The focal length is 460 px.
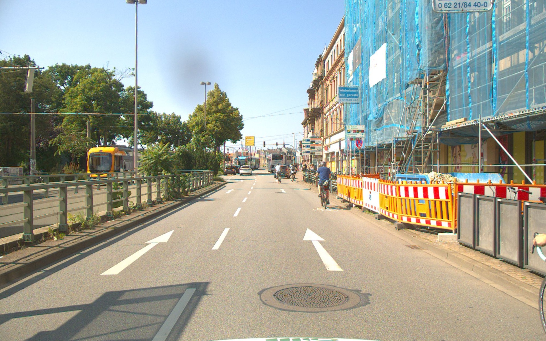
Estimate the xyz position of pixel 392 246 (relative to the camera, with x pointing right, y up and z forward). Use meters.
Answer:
(2.32, -1.53, 9.29)

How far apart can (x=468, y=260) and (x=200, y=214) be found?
999cm

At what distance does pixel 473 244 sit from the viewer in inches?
337

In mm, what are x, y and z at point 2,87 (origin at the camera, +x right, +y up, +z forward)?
(-25218, 6989, 42128)

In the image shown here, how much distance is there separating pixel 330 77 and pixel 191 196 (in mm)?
37461

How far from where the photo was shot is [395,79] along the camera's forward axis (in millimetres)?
22178

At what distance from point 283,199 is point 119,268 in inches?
610

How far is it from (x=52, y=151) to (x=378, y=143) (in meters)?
45.6

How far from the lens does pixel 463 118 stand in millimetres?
14679

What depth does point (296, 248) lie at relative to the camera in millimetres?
8979

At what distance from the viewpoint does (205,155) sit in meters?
45.1

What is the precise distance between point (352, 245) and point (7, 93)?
142ft

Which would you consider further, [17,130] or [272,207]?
[17,130]

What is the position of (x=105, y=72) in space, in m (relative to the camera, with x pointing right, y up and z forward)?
(-25.30, 13.36, 67.58)

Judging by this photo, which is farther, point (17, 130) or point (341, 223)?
point (17, 130)

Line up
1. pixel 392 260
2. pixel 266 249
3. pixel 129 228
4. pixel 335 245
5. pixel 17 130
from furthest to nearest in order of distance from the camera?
pixel 17 130 > pixel 129 228 > pixel 335 245 > pixel 266 249 > pixel 392 260

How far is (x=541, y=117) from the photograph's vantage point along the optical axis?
10.5 meters

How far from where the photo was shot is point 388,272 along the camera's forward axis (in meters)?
7.05

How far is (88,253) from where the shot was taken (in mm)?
8558

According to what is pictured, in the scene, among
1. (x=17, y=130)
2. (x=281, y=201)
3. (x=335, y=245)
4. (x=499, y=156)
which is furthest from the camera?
(x=17, y=130)

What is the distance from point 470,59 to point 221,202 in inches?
466

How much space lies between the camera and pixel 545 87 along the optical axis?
34.0 feet
